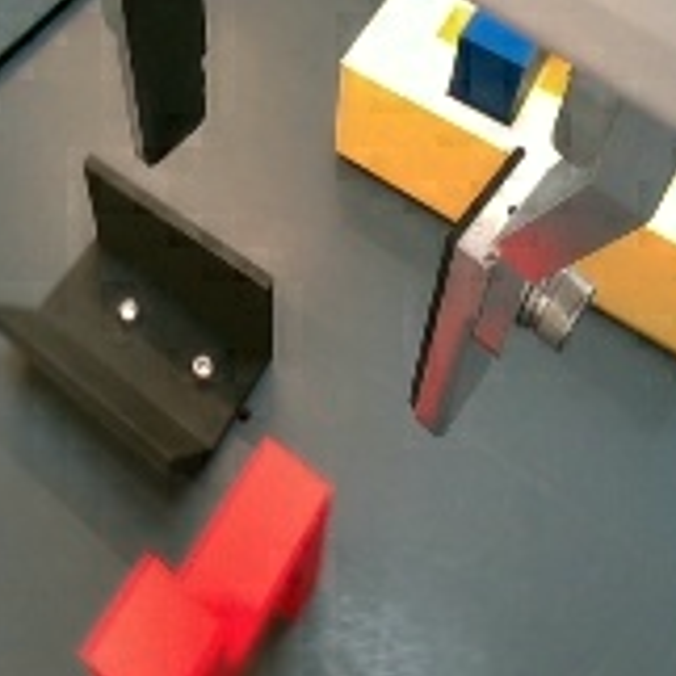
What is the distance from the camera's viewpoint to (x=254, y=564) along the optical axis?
23.1 cm

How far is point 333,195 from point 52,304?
0.176 metres

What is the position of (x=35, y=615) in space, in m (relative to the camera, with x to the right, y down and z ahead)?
(-0.136, 0.094, 0.277)

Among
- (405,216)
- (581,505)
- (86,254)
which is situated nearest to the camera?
(581,505)

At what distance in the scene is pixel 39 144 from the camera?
16.26 inches

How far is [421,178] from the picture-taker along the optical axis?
40.4 cm

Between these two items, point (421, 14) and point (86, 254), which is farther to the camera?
point (421, 14)

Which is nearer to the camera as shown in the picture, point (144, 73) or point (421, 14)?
point (144, 73)

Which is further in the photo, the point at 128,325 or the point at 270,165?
the point at 270,165

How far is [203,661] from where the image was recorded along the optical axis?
18.2 cm

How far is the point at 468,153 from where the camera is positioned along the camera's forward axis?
1.237ft

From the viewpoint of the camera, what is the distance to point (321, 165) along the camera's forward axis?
0.426 m

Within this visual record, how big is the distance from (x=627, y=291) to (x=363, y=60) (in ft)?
0.571

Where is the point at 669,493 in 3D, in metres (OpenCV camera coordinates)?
(0.162, 0.058, 0.340)

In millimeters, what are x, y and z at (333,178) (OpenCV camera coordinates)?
(-4, -75, 421)

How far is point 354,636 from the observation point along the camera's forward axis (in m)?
0.290

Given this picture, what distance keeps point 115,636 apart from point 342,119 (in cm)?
29.0

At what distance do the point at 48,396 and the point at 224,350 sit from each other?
0.312 feet

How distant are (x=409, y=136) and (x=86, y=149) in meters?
0.205

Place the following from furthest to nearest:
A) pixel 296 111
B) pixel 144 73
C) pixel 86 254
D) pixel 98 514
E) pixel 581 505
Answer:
pixel 296 111
pixel 86 254
pixel 581 505
pixel 98 514
pixel 144 73

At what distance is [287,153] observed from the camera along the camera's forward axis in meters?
0.428

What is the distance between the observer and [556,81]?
1.353ft

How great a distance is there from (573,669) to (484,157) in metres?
0.201
